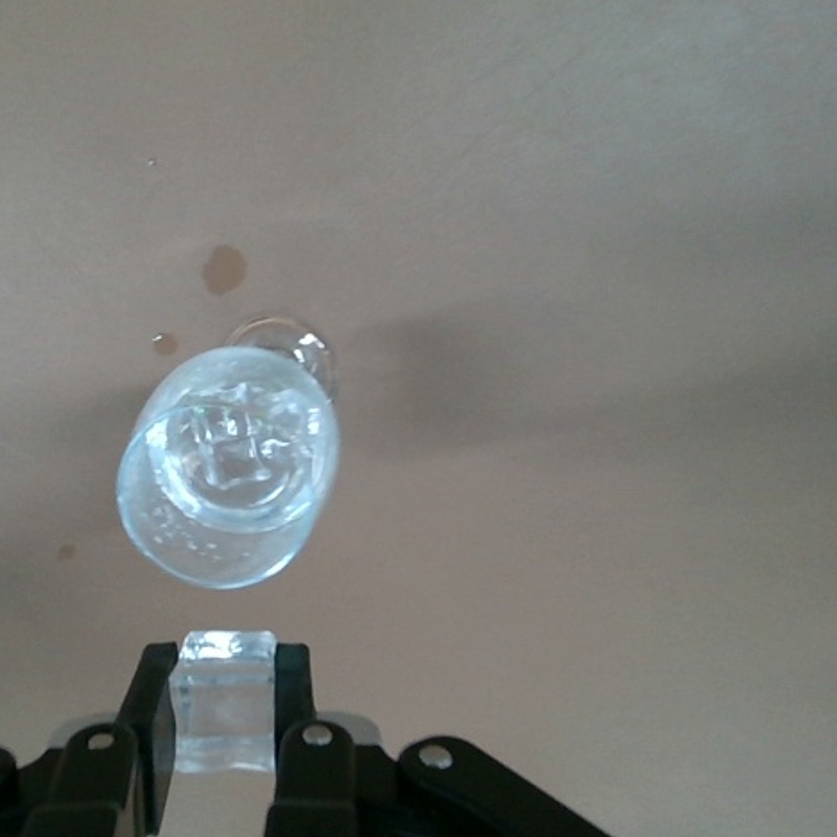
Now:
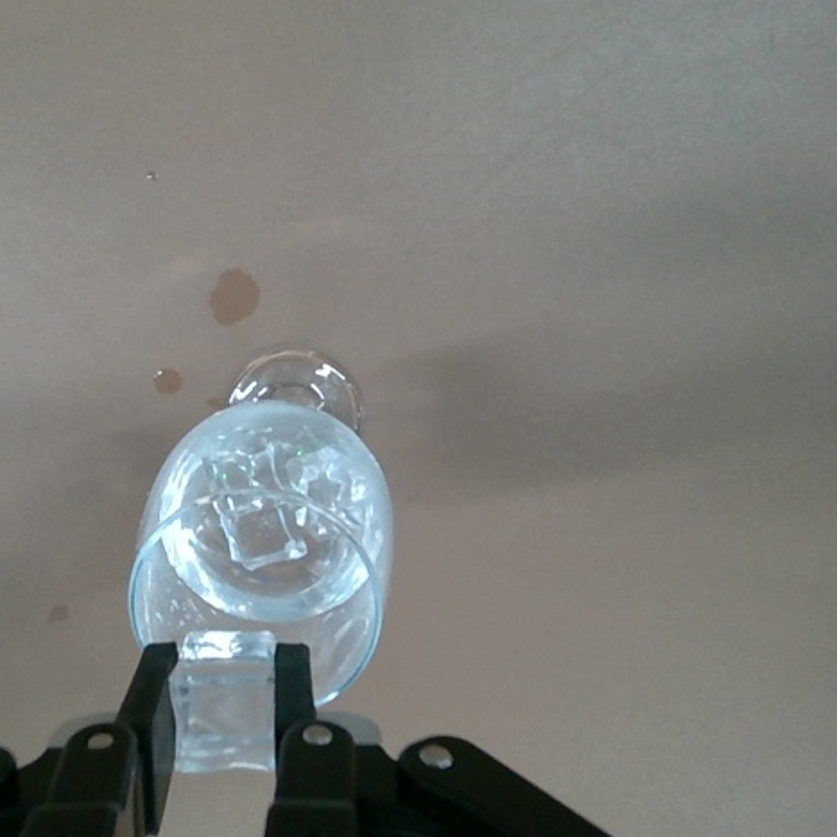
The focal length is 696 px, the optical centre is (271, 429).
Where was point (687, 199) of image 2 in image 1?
[623, 188]
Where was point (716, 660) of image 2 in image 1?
[651, 604]
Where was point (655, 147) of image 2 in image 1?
[594, 141]
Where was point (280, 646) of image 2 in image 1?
on the gripper
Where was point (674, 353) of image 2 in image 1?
[613, 325]
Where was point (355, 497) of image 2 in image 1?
[312, 431]
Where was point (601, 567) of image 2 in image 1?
[548, 517]
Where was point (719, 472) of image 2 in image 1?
[653, 433]
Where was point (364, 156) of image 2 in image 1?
[339, 147]
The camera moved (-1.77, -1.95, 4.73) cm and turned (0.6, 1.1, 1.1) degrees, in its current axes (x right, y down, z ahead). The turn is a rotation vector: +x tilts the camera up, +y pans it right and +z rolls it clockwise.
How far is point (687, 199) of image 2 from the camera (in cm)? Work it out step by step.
Same point in image 1: (623, 188)
Lens distortion: small
Corrected for the turn = (623, 188) rotated by (-0.6, -1.1, -1.1) degrees = (601, 192)
Disparity in x = 601 − 687 = -86 px
Pixels from centre = 601 − 271 = 330 px
Depth = (focal length × move right − pixels from centre × move ahead) ÷ disparity = (696 × (-1.77) − 330 × 4.73) ÷ (-86) = (-1231.92 − 1560.9) ÷ (-86) = -2792.82 ÷ (-86) = 32.5 cm
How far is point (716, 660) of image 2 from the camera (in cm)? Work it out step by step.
Same point in image 1: (651, 604)
Lens distortion: small
Corrected for the turn = (651, 604) rotated by (-0.6, -1.1, -1.1) degrees = (638, 603)
Disparity in x = 638 − 716 = -78 px
Pixels from centre = 638 − 271 = 367 px
Depth = (focal length × move right − pixels from centre × move ahead) ÷ disparity = (696 × (-1.77) − 367 × 4.73) ÷ (-78) = (-1231.92 − 1735.91) ÷ (-78) = -2967.83 ÷ (-78) = 38.0 cm
